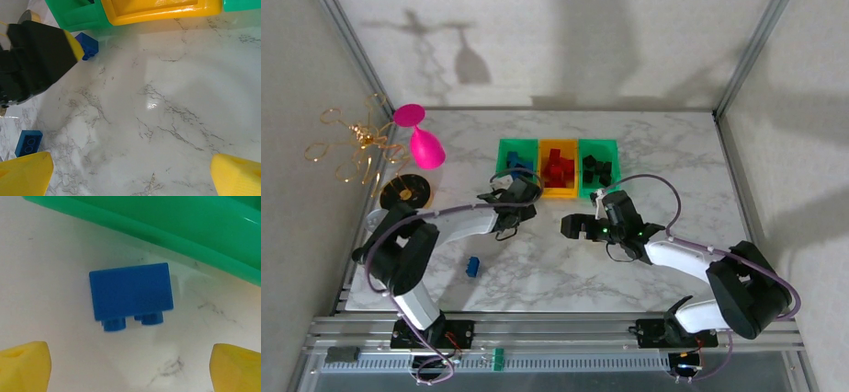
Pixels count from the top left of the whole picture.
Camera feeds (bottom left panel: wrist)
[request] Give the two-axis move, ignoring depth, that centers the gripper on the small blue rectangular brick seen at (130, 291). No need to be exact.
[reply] It needs 0.00m to the left and 0.02m up.
